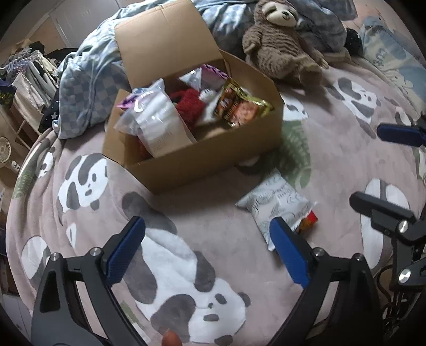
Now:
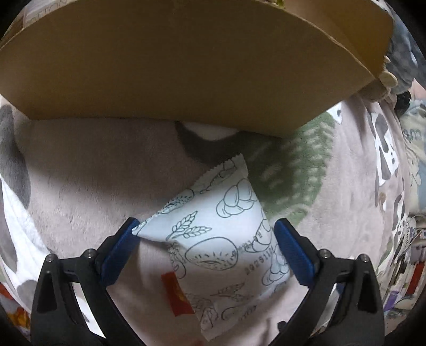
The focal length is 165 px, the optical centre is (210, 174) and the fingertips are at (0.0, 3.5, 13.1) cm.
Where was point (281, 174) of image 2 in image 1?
[287, 160]
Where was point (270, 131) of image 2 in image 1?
[271, 147]
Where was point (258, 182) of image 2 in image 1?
[280, 169]
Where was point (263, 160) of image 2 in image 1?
[276, 160]
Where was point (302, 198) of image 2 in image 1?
[303, 164]
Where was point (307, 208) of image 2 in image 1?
[309, 167]
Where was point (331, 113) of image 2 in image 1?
[297, 118]
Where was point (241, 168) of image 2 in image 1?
[273, 168]
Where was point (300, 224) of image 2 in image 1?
[311, 176]
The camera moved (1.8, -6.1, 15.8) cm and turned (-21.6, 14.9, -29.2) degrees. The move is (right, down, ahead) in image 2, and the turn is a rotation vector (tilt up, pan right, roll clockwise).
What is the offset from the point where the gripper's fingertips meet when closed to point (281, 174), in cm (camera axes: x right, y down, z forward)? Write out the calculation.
In image 1: (287, 160)
Lens distortion: too large to triangulate
Depth by eye ≈ 11.9 cm
Right of the camera ≈ 5.5 cm
Down from the camera ≈ -0.1 cm
Offset = (right, down, depth) − fingertips = (5.5, -0.1, 11.9) − (0.0, 3.5, 13.1) = (5.5, -3.6, -1.2) cm
Between the fingers? no
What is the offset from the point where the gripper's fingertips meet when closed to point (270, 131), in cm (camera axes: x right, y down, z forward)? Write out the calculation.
In image 1: (271, 147)
Lens distortion: too large to triangulate
Depth by eye ≈ 11.4 cm
Right of the camera ≈ 4.4 cm
Down from the camera ≈ -3.2 cm
Offset = (right, down, depth) − fingertips = (4.4, -3.2, 11.4) − (0.0, 3.5, 13.1) = (4.4, -6.7, -1.7) cm
Between the fingers? no
